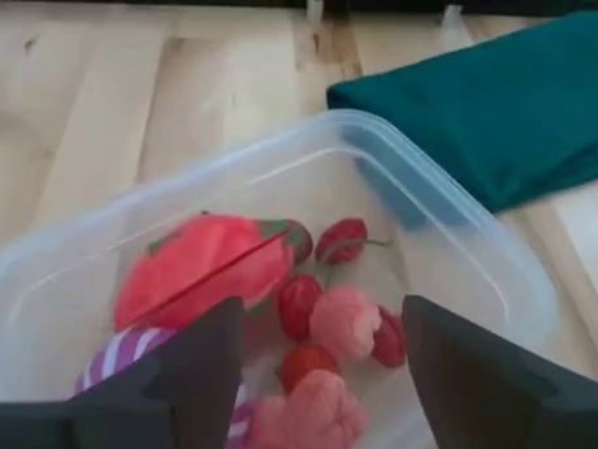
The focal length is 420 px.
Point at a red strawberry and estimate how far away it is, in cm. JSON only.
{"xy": [299, 293], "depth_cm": 15.9}
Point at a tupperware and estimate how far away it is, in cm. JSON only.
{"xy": [339, 168], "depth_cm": 23.9}
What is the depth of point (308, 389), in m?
0.13
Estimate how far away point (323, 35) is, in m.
0.32
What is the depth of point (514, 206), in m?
0.23
